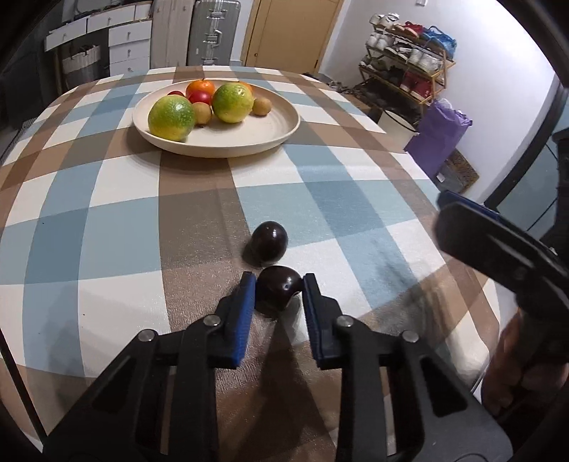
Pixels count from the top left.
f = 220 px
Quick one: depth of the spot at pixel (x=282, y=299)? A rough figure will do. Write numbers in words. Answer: Eleven centimetres
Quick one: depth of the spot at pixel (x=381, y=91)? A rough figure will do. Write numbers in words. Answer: One hundred thirty-seven centimetres
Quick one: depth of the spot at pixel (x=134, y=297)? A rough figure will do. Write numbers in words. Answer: Eleven centimetres
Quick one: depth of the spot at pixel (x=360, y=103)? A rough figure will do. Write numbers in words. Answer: One hundred thirty-nine centimetres
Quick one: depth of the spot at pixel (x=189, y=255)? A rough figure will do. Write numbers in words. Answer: Thirteen centimetres
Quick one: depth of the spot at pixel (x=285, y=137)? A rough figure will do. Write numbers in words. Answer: Twenty centimetres
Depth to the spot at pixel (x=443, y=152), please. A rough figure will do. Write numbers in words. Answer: One hundred one centimetres
